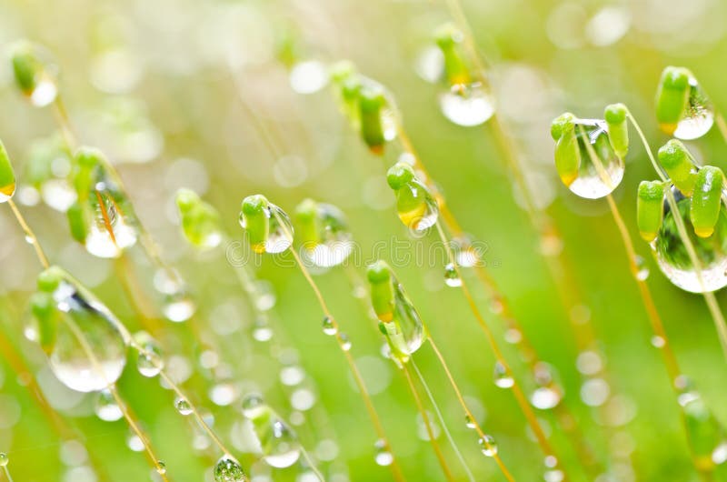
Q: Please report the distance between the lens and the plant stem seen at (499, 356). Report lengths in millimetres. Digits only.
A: 47
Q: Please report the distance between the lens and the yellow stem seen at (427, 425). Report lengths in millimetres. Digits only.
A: 46
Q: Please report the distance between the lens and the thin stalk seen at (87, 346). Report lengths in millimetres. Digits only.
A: 44
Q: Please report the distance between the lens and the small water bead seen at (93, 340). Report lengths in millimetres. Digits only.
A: 44
